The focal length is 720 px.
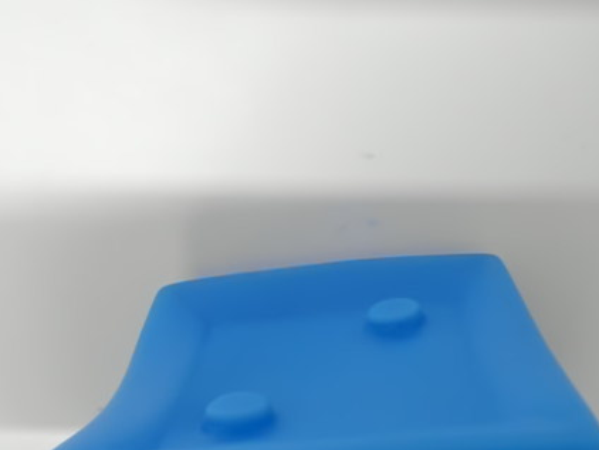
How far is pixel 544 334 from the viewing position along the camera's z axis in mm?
120

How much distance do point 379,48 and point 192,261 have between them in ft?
0.15

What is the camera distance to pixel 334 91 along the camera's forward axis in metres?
0.11

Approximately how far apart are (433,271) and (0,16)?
75mm

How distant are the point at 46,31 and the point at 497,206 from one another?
0.245 ft

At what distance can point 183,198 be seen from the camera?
4.65 inches

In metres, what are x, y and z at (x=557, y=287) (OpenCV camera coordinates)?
(0.043, 0.010, 0.117)

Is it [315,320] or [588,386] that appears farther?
[588,386]

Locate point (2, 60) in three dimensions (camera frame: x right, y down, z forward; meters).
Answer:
(-0.045, -0.025, 0.114)

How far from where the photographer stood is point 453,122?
4.40 inches

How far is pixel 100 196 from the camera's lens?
0.12 m

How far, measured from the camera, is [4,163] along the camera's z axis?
119mm

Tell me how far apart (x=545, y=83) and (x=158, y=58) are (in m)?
0.06

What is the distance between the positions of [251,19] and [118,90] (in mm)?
23

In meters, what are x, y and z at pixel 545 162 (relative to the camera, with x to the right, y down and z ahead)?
(0.039, -0.010, 0.112)

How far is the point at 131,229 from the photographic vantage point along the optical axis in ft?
0.39

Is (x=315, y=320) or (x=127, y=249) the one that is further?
(x=127, y=249)

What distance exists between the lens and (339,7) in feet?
0.36

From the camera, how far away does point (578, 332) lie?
0.391 feet

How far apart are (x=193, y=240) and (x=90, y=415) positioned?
0.04m
